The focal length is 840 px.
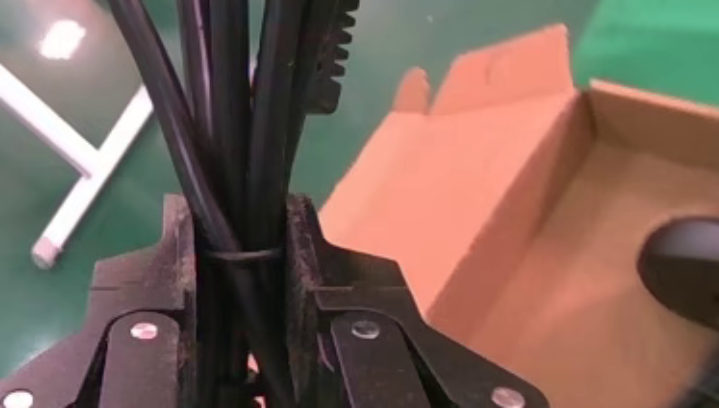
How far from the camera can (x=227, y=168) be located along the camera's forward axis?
145mm

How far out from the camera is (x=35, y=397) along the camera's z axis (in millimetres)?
102

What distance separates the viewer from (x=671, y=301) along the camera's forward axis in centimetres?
48.5

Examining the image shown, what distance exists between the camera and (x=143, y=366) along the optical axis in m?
0.107

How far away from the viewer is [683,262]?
1.510ft

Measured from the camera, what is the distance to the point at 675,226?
0.467 metres

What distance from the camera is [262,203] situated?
0.147 meters

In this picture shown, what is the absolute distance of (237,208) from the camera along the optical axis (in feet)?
0.484
